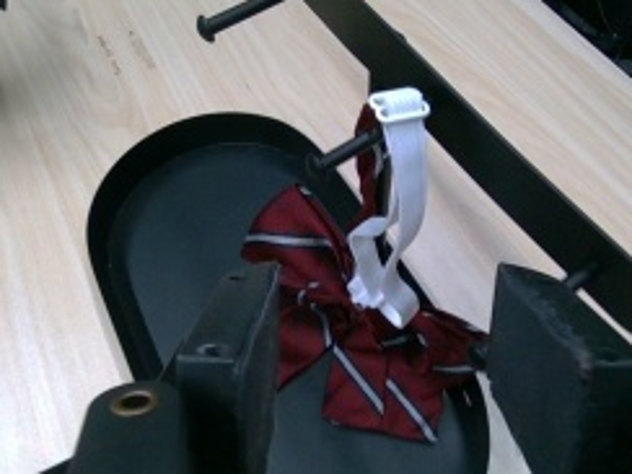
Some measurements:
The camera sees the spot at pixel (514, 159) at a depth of 15 centimeters.
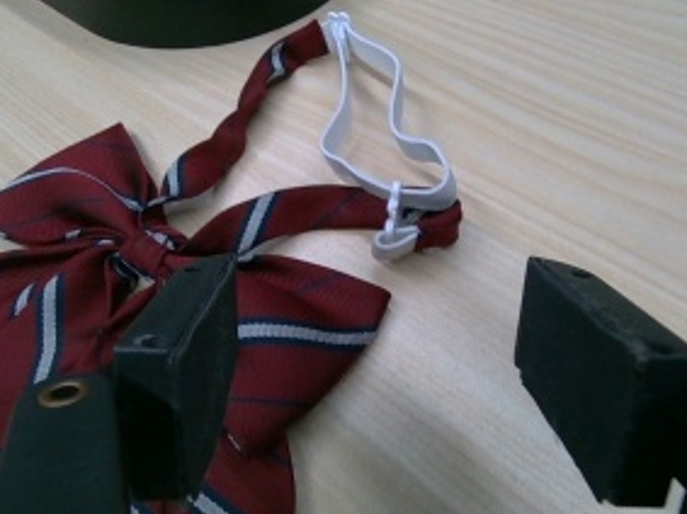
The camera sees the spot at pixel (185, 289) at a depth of 8 centimeters.
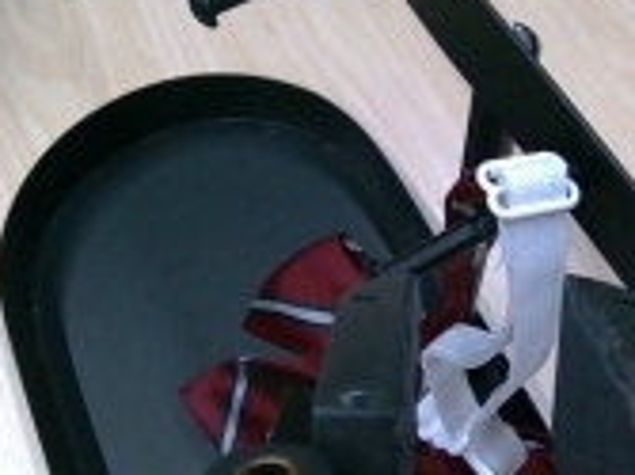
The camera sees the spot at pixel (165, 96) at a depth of 36 centimeters.
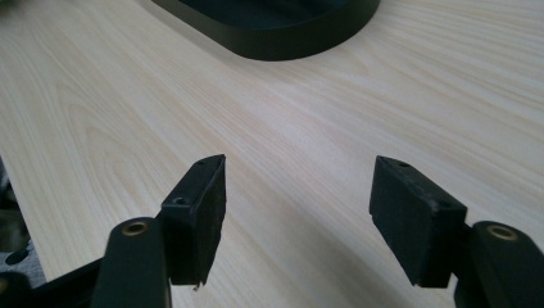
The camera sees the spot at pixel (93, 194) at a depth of 19 centimeters.
